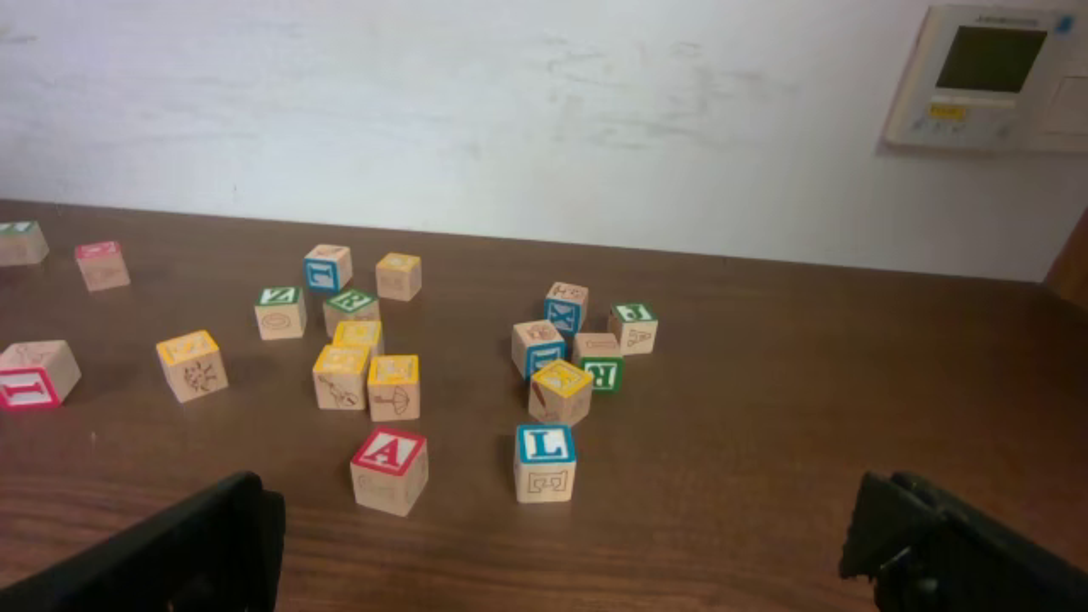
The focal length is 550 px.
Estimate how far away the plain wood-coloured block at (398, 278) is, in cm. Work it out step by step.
Actual span ≈ 4.1 cm
Edges: (398, 254), (398, 300)
Span in the image = 300 - 254 = 46 px
Distance = focal length × actual span / span in the image = 550 × 4.1 / 46 = 49.0 cm
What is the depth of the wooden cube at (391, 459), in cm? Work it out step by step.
Actual span ≈ 4.0 cm
Edges: (379, 508), (399, 433)
Span in the image = √((399 - 379)² + (508 - 433)²) = 78 px
Distance = focal length × actual span / span in the image = 550 × 4.0 / 78 = 28.2 cm
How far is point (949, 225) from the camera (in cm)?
62.5
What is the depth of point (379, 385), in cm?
34.0
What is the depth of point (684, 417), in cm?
38.0
